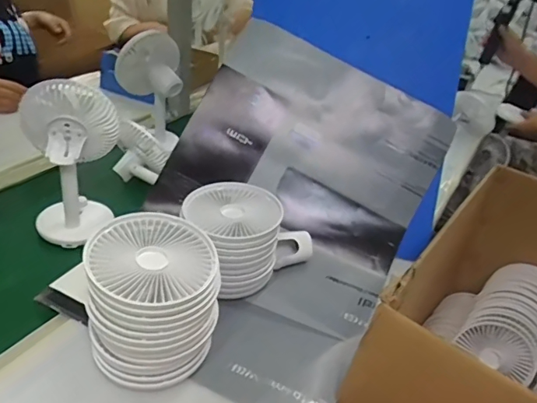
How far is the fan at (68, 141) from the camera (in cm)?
69.2
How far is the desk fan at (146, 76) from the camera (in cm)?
94.6
